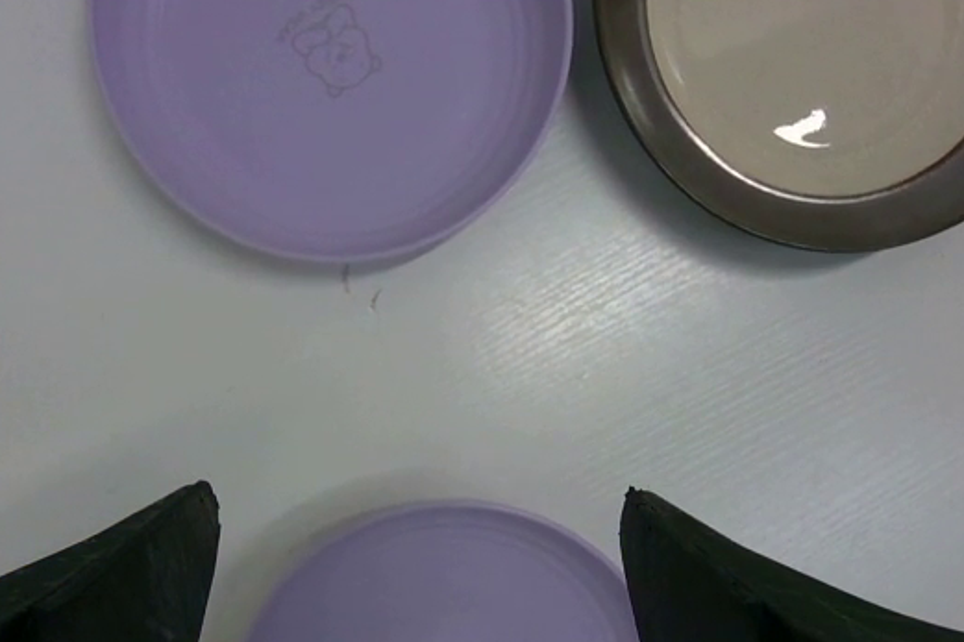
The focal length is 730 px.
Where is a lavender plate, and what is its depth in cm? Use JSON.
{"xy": [332, 115], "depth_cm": 32.0}
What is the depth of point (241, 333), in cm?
32.6
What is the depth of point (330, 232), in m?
0.321
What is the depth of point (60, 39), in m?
0.314
